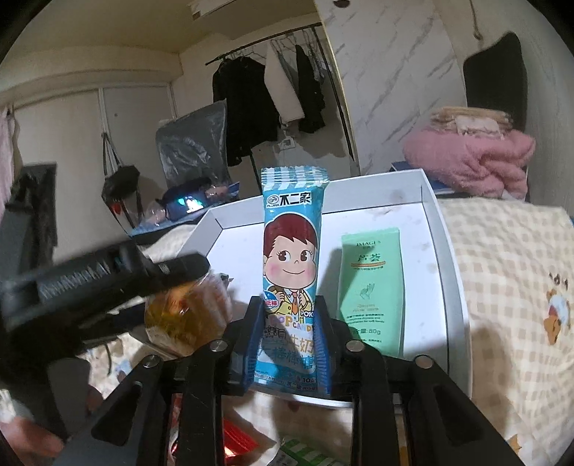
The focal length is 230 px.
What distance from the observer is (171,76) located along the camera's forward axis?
1562 mm

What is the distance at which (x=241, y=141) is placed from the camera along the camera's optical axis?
1.433 meters

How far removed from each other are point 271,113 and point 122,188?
1127 millimetres

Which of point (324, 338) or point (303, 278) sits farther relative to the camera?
point (303, 278)

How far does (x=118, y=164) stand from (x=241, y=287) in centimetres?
167.9

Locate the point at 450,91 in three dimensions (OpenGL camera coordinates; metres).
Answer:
(0.818, 0.730, -0.755)

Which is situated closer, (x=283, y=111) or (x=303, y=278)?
(x=303, y=278)

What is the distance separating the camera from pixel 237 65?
3.817 ft

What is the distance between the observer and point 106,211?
120.5cm

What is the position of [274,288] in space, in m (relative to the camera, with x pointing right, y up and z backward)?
(-0.007, -0.028, -0.113)

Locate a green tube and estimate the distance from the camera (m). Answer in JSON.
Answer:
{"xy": [373, 283], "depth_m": 0.139}

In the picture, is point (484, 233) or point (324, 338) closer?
point (324, 338)

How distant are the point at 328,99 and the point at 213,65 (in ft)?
3.235

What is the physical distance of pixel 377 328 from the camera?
104 mm

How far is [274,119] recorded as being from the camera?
4.811ft

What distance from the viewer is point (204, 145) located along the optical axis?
107.0cm

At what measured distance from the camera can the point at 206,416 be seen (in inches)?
1.69

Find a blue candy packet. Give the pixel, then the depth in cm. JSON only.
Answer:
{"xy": [291, 257], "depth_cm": 11.1}

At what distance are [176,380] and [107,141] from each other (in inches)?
71.76
